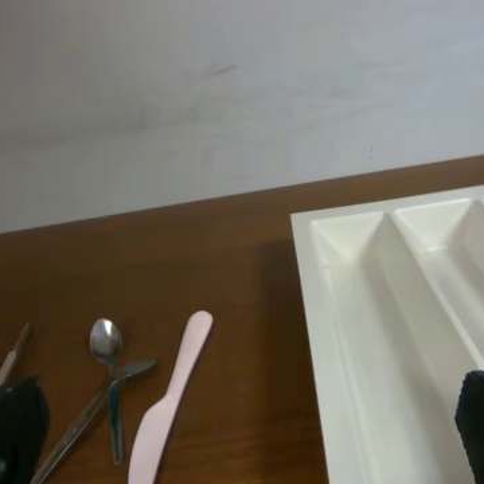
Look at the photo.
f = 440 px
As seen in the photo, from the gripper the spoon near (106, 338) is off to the left.
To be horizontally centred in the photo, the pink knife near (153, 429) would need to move right.
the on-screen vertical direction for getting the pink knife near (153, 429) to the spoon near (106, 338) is up
